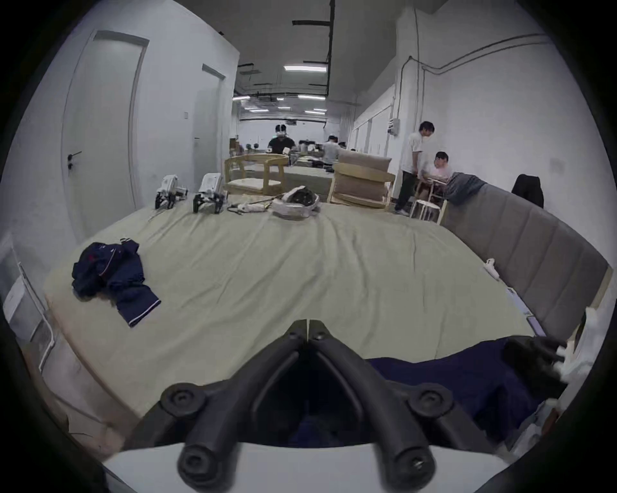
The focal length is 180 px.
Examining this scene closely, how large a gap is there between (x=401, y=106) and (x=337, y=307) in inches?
175.58

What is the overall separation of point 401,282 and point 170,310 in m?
0.574

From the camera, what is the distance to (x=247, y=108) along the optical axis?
20.041 feet

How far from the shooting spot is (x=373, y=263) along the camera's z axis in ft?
1.762

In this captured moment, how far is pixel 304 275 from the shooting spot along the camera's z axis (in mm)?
454

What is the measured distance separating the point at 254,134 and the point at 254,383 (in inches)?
320.71

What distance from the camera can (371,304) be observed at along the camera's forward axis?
38.7 centimetres

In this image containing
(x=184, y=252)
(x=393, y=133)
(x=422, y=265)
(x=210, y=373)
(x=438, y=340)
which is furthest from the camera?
(x=393, y=133)

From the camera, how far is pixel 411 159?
2398 millimetres

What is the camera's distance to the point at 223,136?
292.3 cm

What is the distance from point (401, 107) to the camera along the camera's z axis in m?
2.834

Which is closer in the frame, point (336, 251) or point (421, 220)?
point (336, 251)

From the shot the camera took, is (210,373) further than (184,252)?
No

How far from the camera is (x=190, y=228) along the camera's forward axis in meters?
0.615

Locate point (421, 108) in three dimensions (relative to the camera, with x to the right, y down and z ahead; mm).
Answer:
(2267, -2797, 2511)

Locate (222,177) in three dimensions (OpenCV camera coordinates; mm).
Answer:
(-433, -350, 813)

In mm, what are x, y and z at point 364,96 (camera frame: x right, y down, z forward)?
(2279, -6199, 5583)

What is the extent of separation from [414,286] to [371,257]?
0.549 ft

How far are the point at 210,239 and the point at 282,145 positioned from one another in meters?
3.139

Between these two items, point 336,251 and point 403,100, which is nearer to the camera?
point 336,251

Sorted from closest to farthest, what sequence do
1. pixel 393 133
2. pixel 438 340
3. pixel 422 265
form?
pixel 438 340 < pixel 422 265 < pixel 393 133

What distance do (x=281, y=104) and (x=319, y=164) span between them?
13.457 ft

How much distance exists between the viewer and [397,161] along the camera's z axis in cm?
330.3
